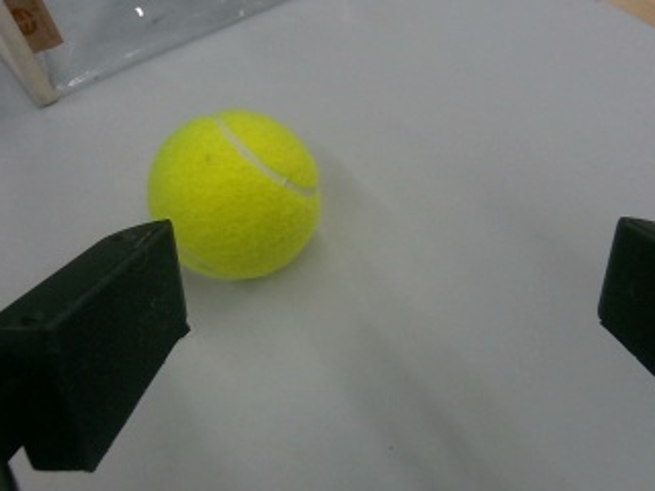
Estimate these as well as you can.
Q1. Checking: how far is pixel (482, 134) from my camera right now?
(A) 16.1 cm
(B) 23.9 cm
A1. B

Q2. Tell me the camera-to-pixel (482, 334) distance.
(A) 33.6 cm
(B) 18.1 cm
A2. B

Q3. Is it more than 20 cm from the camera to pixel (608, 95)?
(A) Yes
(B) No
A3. A

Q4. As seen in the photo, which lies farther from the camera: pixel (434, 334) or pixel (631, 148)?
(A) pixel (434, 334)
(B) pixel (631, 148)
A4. B

